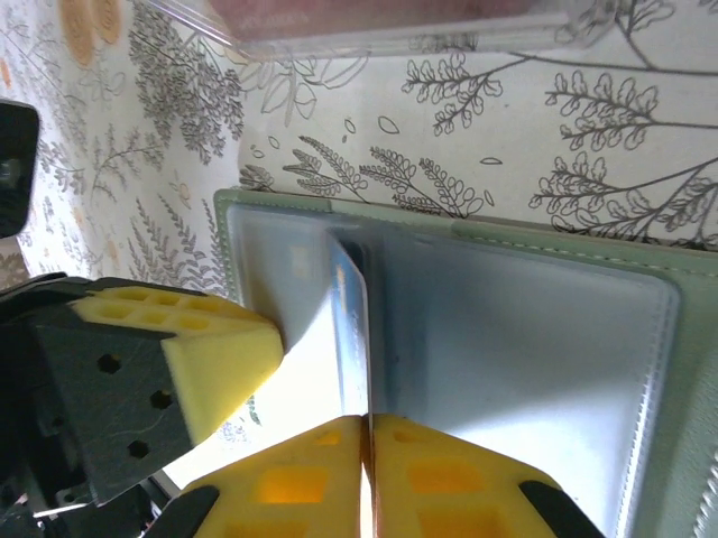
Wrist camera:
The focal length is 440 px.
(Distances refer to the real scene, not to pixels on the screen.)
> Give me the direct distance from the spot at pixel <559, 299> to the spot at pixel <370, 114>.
Best guess: 6.4 cm.
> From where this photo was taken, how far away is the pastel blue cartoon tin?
I don't see any pastel blue cartoon tin in this image.
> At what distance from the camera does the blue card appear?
Its depth is about 12.6 cm.
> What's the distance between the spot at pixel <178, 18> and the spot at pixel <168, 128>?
The distance is about 4.5 cm.
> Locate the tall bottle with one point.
This photo doesn't show any tall bottle.
